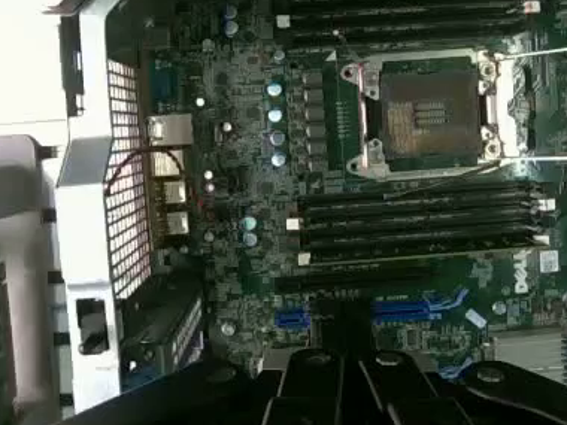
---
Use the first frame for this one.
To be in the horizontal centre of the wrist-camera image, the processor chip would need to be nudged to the left.
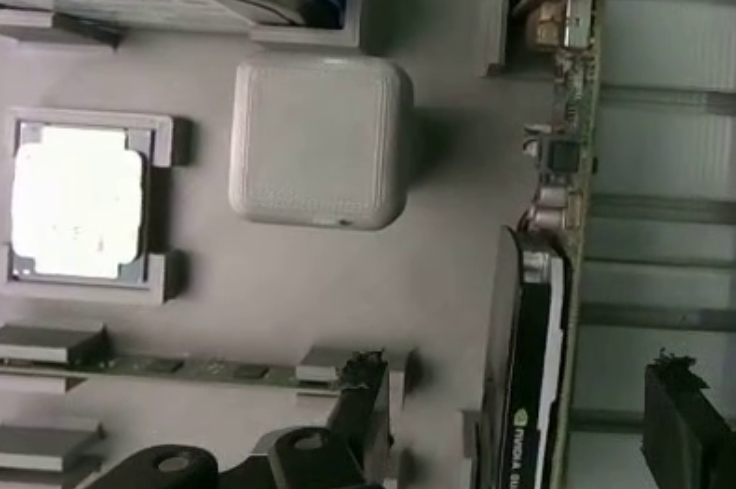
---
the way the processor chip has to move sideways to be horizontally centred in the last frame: right.
